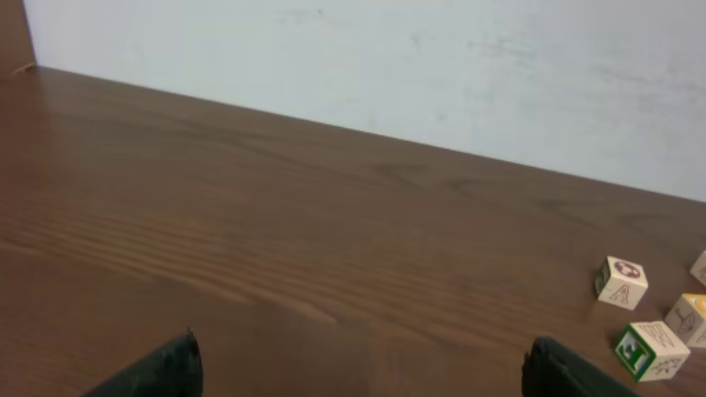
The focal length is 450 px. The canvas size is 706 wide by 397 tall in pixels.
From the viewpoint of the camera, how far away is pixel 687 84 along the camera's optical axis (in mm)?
518

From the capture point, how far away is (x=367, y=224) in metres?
0.43

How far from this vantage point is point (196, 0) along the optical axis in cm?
57.4

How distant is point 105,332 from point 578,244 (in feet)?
1.40

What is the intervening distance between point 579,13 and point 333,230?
378mm

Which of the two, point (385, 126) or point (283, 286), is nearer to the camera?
point (283, 286)

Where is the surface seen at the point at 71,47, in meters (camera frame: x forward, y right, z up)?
(0.636, -0.396, 0.212)

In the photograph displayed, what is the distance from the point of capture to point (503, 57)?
541 mm

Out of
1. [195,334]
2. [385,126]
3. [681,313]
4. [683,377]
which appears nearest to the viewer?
[195,334]

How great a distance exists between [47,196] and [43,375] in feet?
0.66

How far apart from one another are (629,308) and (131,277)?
0.41m

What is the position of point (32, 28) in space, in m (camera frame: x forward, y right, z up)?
(0.631, -0.446, 0.237)

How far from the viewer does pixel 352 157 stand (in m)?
0.55

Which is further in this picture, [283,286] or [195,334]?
[283,286]

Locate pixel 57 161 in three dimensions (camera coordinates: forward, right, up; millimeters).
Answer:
(453, -296, 37)

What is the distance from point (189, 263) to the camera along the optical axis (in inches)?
14.00

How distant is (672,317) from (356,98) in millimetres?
423

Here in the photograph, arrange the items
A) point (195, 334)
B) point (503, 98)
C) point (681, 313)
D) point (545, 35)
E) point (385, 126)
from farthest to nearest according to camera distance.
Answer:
point (385, 126), point (503, 98), point (545, 35), point (681, 313), point (195, 334)

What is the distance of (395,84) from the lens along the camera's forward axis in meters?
0.58

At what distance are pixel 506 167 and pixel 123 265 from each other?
0.46 metres

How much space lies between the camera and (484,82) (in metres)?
0.56

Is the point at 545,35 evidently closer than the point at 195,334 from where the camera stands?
No

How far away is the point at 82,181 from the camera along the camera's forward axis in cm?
43.1
